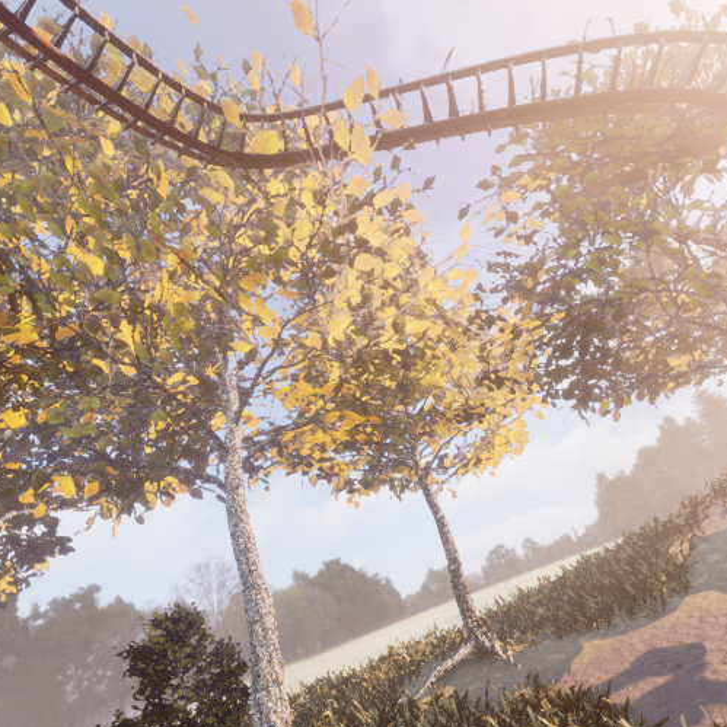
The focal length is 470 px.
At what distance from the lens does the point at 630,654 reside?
601 inches

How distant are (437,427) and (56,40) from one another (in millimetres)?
19721

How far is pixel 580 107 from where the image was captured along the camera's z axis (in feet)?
46.4

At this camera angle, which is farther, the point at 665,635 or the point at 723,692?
the point at 665,635

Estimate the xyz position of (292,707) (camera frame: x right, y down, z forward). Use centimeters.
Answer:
(-346, 1630, 2163)

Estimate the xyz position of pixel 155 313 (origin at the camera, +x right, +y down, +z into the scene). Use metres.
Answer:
(-8.47, -2.00, 18.44)

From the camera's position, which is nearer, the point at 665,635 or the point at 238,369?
the point at 665,635

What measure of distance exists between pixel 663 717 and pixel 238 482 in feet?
50.6

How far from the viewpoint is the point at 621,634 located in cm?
1711

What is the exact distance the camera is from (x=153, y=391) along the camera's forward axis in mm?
24857

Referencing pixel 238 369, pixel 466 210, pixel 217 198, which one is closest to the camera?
pixel 466 210

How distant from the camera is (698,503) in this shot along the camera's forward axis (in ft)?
86.3

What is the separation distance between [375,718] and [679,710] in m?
10.3

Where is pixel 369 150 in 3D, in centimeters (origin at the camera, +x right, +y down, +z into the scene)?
(13, -730, 1620)

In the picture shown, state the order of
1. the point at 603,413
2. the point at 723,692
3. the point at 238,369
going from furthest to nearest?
the point at 238,369, the point at 603,413, the point at 723,692

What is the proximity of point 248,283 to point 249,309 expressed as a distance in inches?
63.8

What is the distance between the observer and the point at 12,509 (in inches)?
1098

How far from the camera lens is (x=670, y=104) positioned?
14.0 m

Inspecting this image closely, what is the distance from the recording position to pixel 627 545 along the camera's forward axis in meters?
25.3

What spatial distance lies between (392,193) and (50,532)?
3111 centimetres

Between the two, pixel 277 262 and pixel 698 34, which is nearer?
pixel 698 34

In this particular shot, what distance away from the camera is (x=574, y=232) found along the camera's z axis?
19957 mm

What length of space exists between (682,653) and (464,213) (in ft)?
56.3
